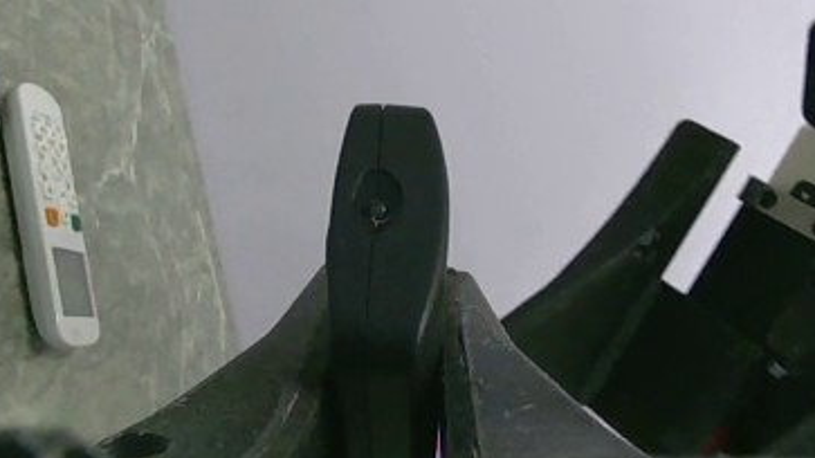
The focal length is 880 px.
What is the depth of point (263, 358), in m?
0.101
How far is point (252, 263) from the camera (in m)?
0.854
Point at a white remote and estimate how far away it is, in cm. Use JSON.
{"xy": [34, 142], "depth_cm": 45.9}
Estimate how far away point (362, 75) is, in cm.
87.6
